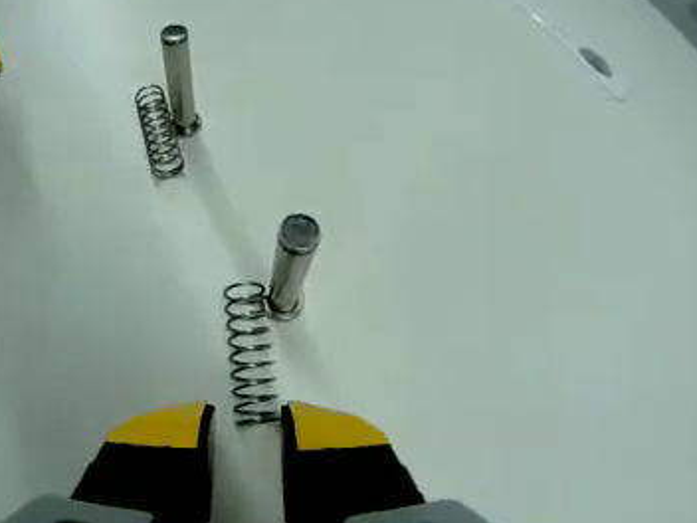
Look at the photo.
**Question:** Say the depth of the surface at [418, 454].
**Answer:** Depth: 0.149 m.

**Question:** Given 0.1 m, is the surface at [353, 409] nearer the camera than that? Return a boolean.
**Answer:** false

**Question:** Determine whether the surface at [74, 304] is located at a distance greater than 0.08 m from the camera. Return a boolean.
**Answer:** true

**Question:** What's the distance to the surface at [391, 353] from the camera position?
**Answer:** The camera is 0.163 m from the surface at [391, 353].

